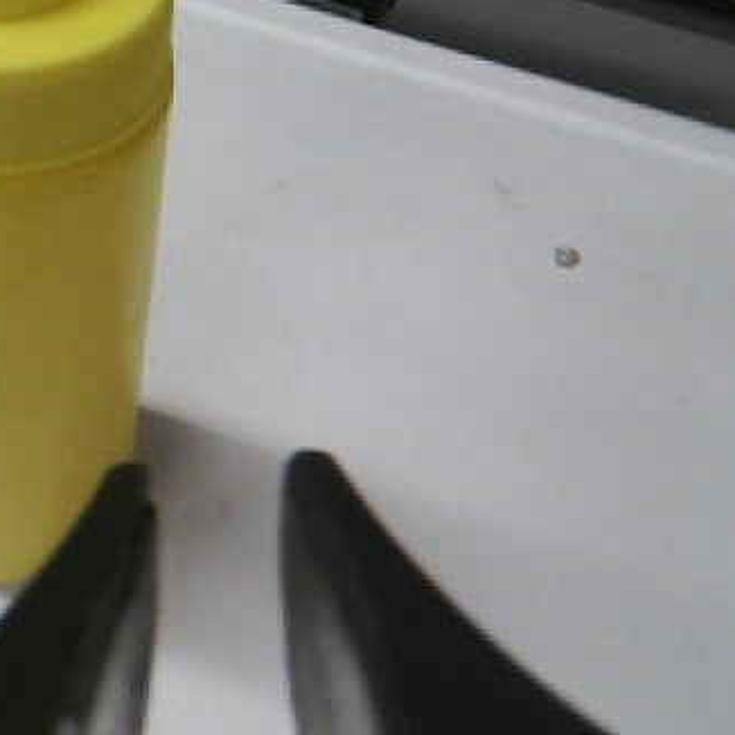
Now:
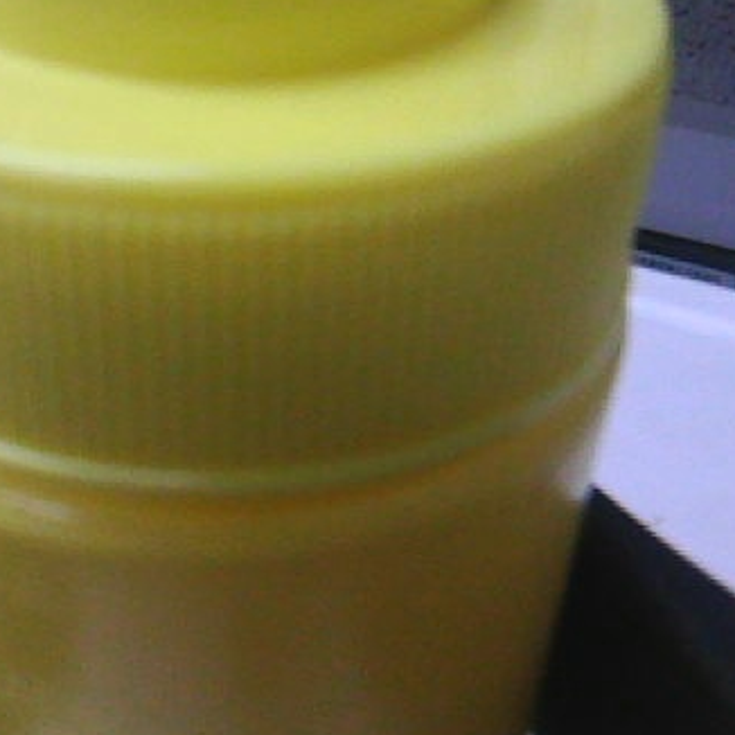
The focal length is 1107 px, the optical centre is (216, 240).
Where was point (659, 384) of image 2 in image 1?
[295, 93]
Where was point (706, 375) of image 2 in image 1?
[327, 86]
